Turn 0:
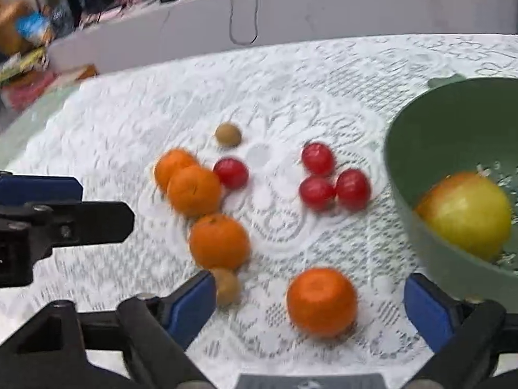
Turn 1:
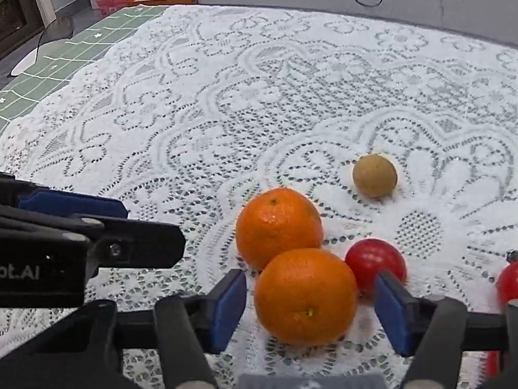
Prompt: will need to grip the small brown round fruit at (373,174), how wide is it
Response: 2.9 cm.

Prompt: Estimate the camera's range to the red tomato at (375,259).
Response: 18.4 cm.

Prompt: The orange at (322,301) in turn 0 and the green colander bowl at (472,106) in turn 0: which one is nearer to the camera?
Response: The orange.

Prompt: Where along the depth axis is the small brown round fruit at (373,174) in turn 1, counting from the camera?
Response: 23.5 cm.

